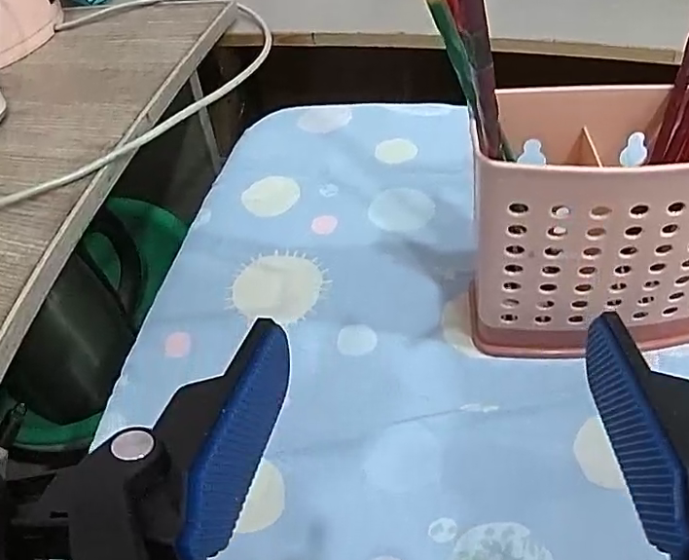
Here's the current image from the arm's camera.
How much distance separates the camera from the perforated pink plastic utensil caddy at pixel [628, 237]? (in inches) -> 10.3 inches
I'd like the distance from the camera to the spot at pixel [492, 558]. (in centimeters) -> 27.3 centimeters
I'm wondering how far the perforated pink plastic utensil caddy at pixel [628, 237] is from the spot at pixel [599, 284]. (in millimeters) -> 37 millimeters
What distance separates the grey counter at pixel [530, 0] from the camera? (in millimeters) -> 557 millimeters
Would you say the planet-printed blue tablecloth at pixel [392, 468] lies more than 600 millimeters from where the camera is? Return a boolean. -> false
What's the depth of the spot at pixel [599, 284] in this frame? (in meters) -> 0.291 meters
